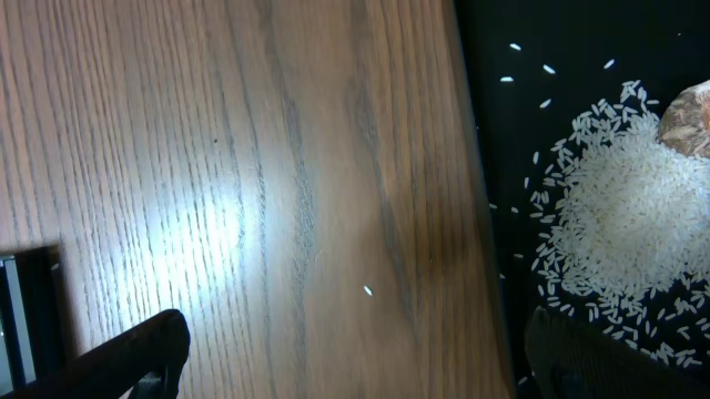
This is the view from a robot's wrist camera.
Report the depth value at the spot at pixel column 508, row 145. About 0.195 metres.
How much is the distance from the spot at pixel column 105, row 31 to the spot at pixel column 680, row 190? About 0.328 metres.
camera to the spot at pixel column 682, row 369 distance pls About 0.200 metres.
